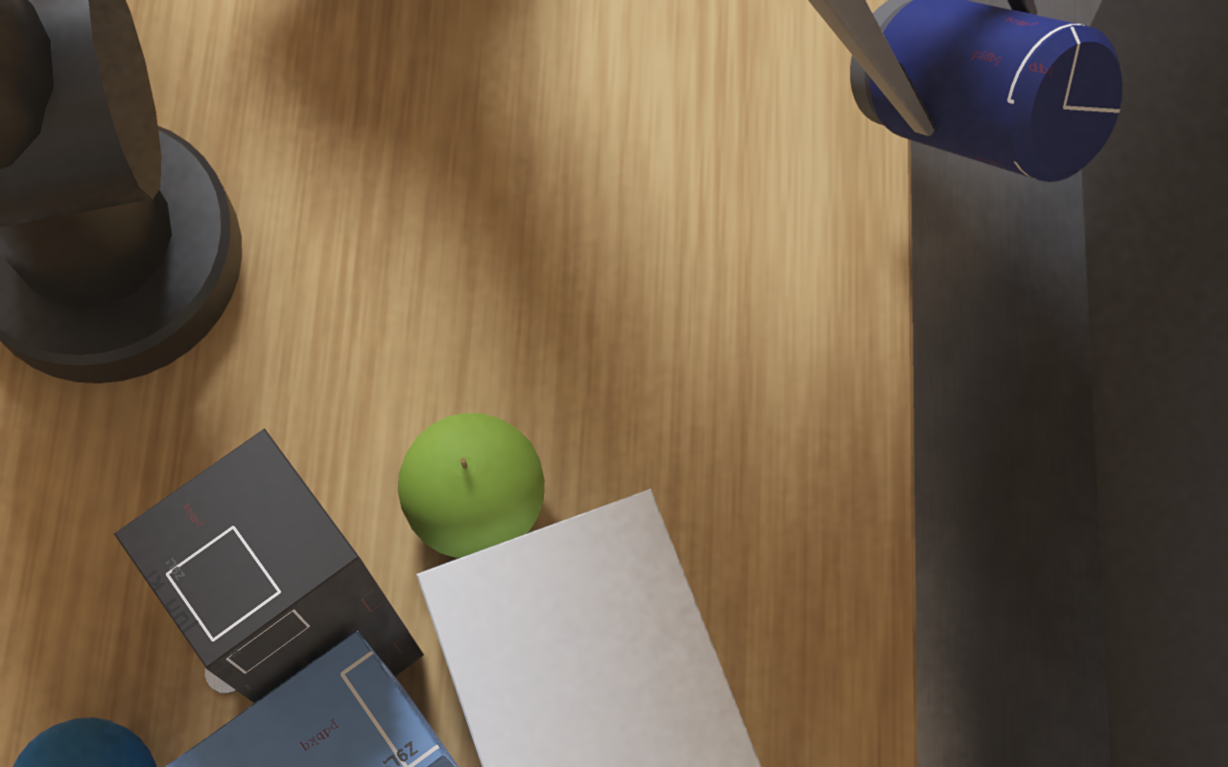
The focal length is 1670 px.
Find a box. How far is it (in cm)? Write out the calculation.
Pixel: (260, 572)
Endpoints: (193, 648), (347, 540)
Span in the image = sqrt((347 - 193)^2 + (648 - 540)^2) = 188 px
Physical span ≈ 6.8 cm
Depth = focal length * physical span / span in the image = 1670 * 6.8 / 188 = 60.4 cm
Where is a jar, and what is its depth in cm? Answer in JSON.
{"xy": [1000, 84], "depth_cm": 73.8}
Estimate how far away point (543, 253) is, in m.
0.881
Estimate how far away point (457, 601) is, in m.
0.756
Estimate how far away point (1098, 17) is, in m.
1.758
